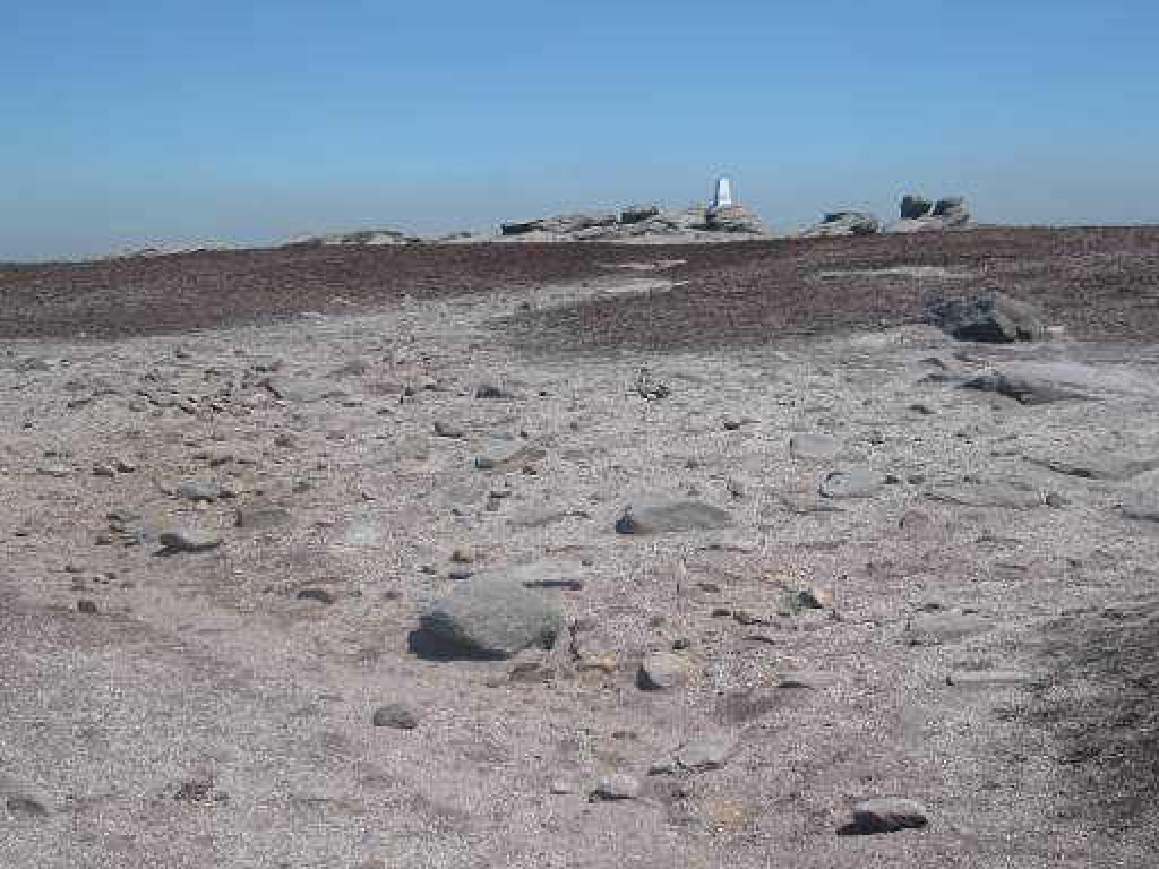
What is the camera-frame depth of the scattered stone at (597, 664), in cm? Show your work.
Edges: (575, 664), (618, 664)
True size across the view ≈ 14.4 cm
Apparent size = 618 − 575 = 43 px
Focal length ≈ 1410 px
Depth = focal length × true size / apparent size = 1410 × 14.4 / 43 = 472.2 cm
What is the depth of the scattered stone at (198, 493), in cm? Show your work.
Edges: (176, 489), (220, 493)
True size across the view ≈ 22.6 cm
Apparent size = √((220 − 176)² + (493 − 489)²) = 44 px
Depth = focal length × true size / apparent size = 1410 × 22.6 / 44 = 724.2 cm
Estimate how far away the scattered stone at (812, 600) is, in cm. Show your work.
Edges: (792, 599), (832, 601)
True size across the view ≈ 14.7 cm
Apparent size = √((832 − 792)² + (601 − 599)²) = 40 px
Depth = focal length × true size / apparent size = 1410 × 14.7 / 40 = 518.2 cm
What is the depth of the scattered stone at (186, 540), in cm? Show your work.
Edges: (157, 543), (222, 540)
True size across the view ≈ 29.2 cm
Apparent size = √((222 − 157)² + (543 − 540)²) = 65 px
Depth = focal length × true size / apparent size = 1410 × 29.2 / 65 = 633.4 cm
